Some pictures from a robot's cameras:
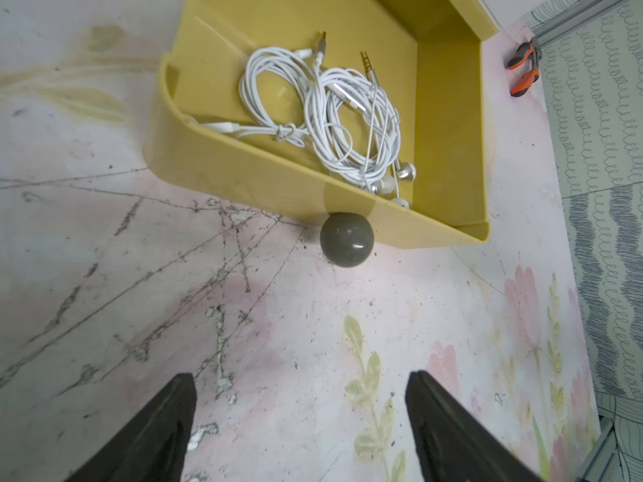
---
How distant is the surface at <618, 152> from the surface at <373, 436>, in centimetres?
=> 69.0 centimetres
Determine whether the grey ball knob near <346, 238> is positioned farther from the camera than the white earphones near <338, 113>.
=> No
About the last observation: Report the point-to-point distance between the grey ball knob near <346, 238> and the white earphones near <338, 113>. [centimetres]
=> 10.0 centimetres
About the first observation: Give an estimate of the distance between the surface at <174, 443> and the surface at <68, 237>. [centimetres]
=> 8.1 centimetres
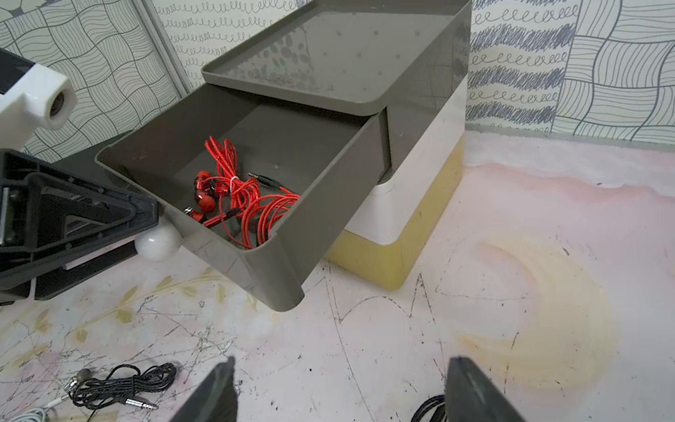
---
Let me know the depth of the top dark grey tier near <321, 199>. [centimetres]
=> 20.9 centimetres
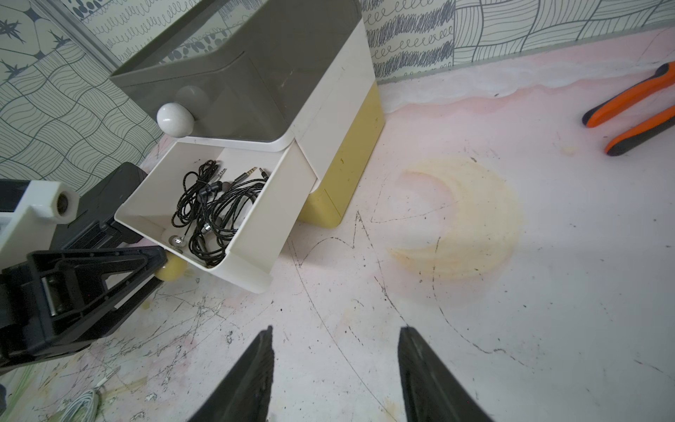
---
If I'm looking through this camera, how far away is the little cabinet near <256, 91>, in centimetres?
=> 17.1 centimetres
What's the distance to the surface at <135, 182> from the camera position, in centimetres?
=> 47.8 centimetres
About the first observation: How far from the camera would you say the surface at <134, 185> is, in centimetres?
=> 11.3 centimetres
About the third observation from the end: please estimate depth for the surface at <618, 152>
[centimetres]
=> 54.6 centimetres
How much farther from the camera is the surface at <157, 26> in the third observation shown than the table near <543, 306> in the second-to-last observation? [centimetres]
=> 18.0 centimetres
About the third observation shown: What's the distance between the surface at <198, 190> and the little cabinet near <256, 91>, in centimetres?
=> 18.7 centimetres
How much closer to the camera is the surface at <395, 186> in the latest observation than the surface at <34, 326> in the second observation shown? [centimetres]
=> 12.9 centimetres
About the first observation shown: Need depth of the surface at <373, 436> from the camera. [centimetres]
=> 18.2 centimetres
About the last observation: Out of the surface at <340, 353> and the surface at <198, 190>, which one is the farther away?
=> The surface at <198, 190>
